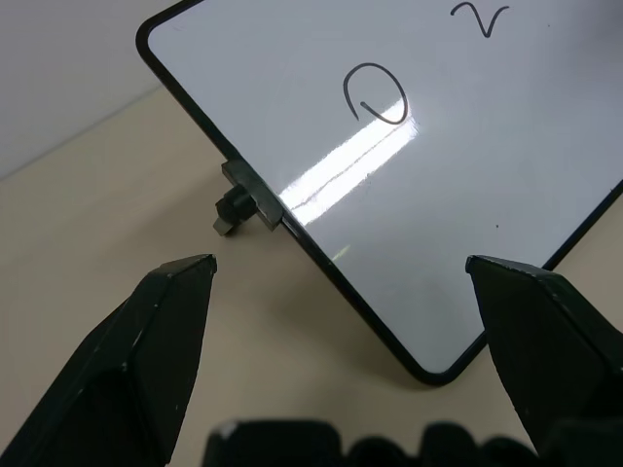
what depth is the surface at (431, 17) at Approx. 18.6 cm.
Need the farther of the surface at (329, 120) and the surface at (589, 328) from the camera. The surface at (329, 120).
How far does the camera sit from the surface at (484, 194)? Approx. 16.9 cm.
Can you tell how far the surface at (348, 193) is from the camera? Approx. 16.0 cm.
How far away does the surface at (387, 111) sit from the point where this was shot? Approx. 17.1 cm.
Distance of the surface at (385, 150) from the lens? Approx. 16.7 cm.
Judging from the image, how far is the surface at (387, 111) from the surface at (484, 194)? Approx. 5.7 cm.
